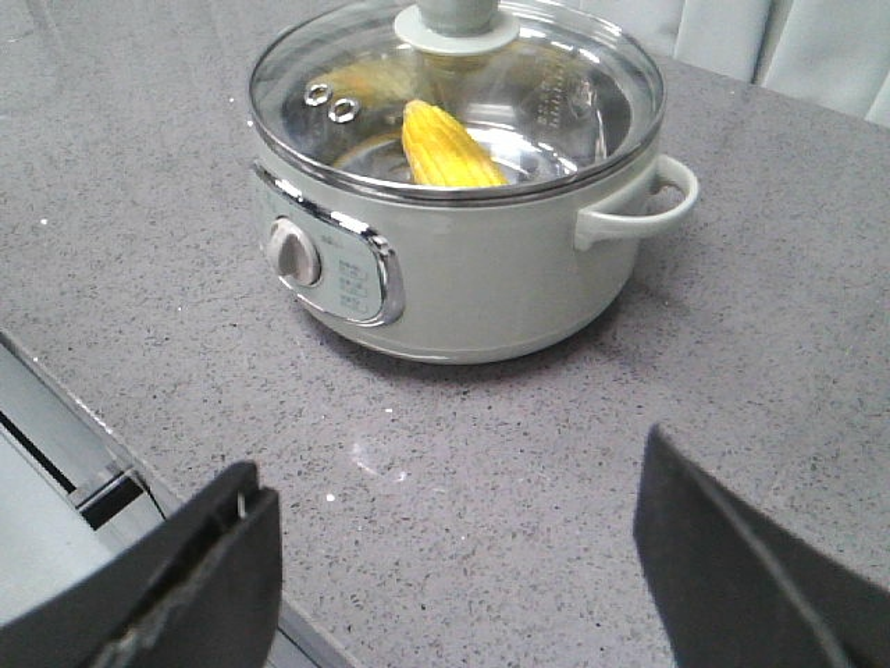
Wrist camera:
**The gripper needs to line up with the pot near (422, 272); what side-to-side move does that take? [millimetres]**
14 millimetres to the left.

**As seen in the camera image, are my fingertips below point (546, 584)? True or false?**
False.

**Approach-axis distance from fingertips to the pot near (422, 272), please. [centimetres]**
23.4 centimetres.

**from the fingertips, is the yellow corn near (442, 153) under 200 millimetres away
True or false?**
False.

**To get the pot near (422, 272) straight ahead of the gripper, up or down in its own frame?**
Down.

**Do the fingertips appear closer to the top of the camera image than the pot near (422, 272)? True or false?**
False.

